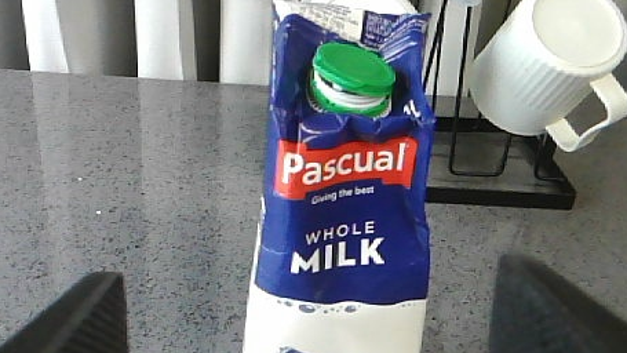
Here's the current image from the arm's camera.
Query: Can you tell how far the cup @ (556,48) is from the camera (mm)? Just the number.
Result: 440
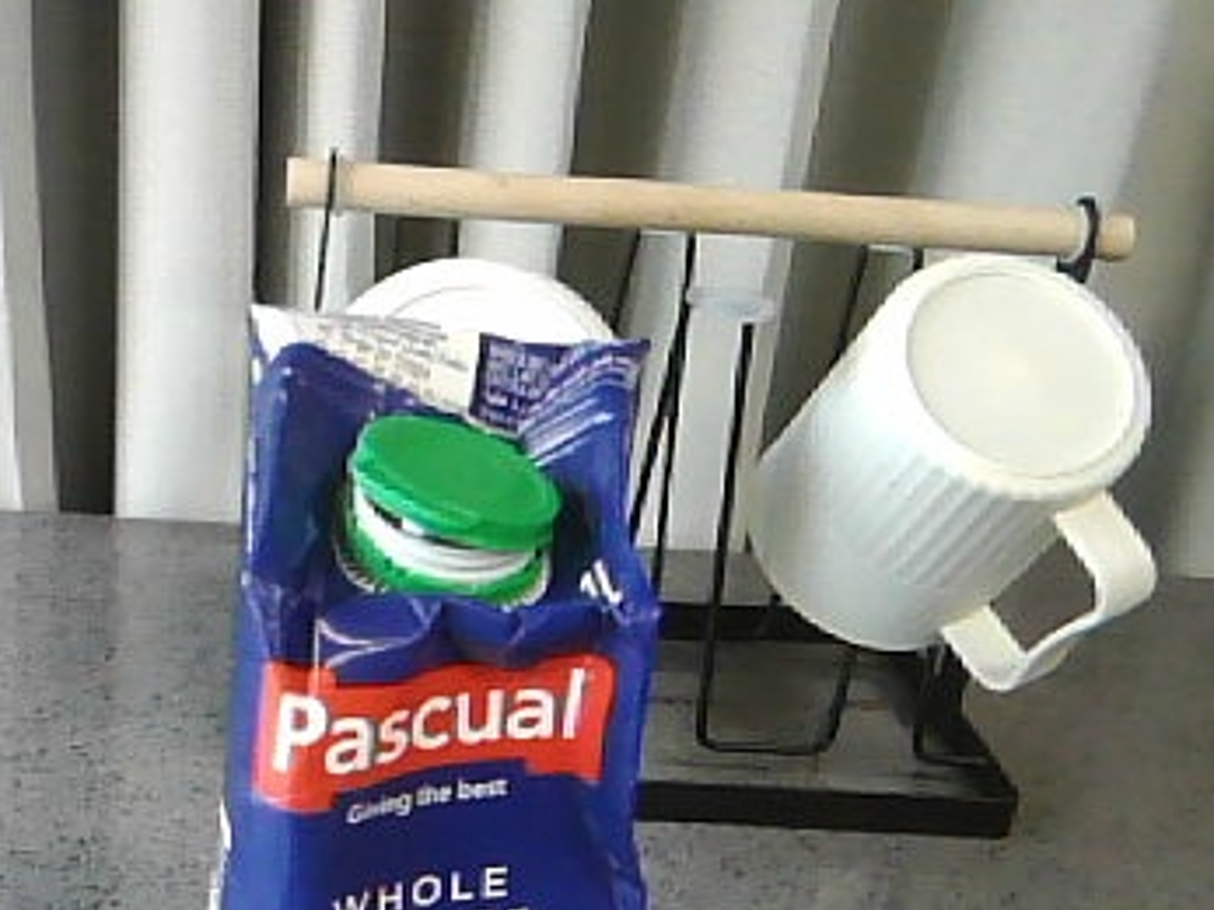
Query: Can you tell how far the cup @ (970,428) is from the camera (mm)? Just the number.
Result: 442
